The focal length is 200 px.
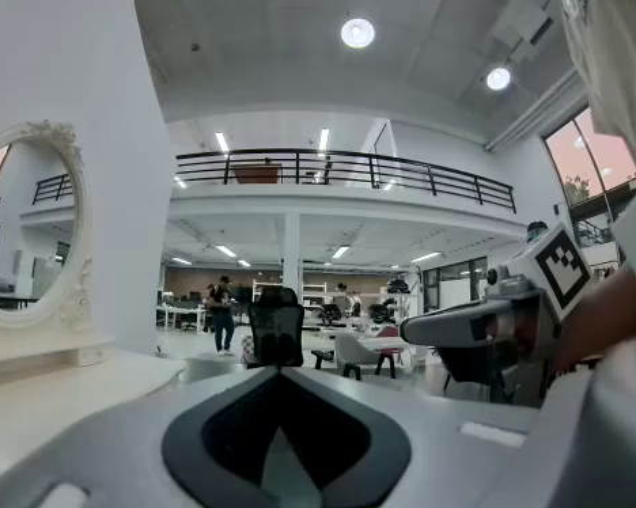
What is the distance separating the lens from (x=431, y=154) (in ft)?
14.40

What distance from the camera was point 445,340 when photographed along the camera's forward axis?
0.548 feet

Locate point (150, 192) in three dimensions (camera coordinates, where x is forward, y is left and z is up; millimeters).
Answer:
(1021, 1049, 423)

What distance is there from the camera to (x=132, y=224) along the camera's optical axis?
0.87 m

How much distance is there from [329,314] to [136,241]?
2.86m

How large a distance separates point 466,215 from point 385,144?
2403 mm

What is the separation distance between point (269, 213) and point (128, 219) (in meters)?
2.62

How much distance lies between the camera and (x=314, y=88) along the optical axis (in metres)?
3.60

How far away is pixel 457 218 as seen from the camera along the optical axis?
3836mm

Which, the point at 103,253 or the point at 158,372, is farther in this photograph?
the point at 103,253

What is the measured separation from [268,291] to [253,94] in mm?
4180

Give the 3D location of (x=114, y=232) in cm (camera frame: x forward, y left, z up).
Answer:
(72.9, 101.0, 12.9)

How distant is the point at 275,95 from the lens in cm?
366.5

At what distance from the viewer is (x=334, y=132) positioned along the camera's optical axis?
16.008 feet

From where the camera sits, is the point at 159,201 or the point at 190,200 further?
the point at 190,200

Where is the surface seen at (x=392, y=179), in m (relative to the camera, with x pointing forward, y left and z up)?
(4.047, -1.509, 1.483)

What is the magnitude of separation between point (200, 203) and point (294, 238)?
1.79m

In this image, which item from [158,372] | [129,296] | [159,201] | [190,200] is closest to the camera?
[158,372]

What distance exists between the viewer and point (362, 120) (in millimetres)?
4612

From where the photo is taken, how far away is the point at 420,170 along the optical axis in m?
4.12

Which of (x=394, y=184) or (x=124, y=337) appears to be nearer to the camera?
(x=124, y=337)

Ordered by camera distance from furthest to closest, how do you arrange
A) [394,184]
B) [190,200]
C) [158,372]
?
[394,184] → [190,200] → [158,372]

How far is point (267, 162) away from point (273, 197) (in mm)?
955
